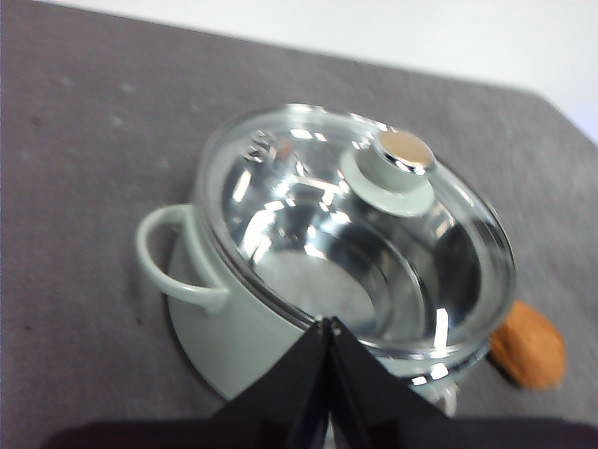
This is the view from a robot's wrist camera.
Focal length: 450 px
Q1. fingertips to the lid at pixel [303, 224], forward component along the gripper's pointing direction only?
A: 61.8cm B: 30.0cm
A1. B: 30.0cm

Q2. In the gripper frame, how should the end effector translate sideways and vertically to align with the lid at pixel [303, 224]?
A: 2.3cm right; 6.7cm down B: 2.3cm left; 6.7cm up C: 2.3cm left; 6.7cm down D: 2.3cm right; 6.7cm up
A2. C: 2.3cm left; 6.7cm down

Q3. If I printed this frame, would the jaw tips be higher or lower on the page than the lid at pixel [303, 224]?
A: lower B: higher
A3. A: lower

